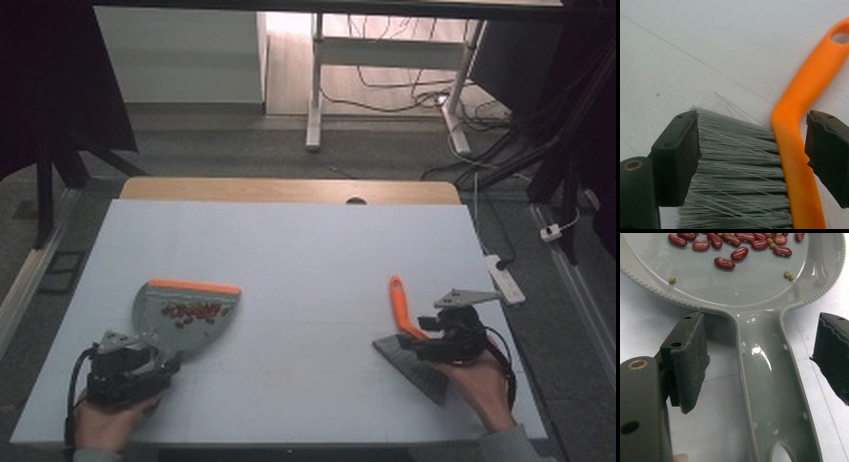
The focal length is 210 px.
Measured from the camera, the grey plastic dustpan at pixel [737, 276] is 0.163 m away.
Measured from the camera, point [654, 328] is 0.135 m away.
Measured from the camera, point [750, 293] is 0.158 m away.
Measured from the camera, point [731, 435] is 0.119 m away.
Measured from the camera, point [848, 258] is 0.188 m away.
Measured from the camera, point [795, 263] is 0.176 m away.
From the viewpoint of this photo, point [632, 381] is 0.060 m away.
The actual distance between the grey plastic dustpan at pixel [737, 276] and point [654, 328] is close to 0.075 m.
